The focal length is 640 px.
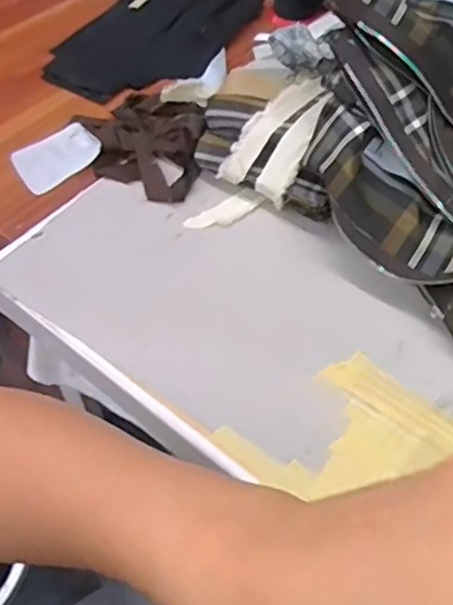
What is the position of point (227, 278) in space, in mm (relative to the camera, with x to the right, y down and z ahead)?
(1, -21, 548)

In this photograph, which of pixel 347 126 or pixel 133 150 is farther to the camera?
pixel 133 150

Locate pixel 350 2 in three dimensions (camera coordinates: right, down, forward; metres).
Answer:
(0.094, -0.228, 0.470)

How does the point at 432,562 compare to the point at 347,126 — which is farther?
the point at 347,126

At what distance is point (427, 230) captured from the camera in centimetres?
52.0

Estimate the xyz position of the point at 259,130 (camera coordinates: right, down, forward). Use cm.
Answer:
(3.0, -15.6, 57.2)

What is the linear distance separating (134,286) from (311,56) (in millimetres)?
313

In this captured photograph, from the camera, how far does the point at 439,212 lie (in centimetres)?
52.0

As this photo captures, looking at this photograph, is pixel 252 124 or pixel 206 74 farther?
pixel 206 74

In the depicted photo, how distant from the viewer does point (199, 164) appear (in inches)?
24.20

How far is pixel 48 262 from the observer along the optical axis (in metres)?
0.557

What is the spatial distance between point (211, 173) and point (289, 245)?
11.2 cm

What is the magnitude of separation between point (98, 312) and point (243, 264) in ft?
0.423

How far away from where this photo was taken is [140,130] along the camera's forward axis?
0.646m

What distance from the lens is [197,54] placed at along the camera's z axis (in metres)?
0.730

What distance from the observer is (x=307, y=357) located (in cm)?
51.5

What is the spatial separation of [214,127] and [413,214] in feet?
0.683

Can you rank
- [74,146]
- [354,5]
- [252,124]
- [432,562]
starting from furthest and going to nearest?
[74,146], [252,124], [354,5], [432,562]

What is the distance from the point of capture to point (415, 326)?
51.7 centimetres

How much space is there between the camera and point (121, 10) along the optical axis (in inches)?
30.93

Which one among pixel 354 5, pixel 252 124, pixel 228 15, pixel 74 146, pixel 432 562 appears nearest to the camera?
pixel 432 562

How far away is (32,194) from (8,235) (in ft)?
0.147

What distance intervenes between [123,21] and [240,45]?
15.6 centimetres
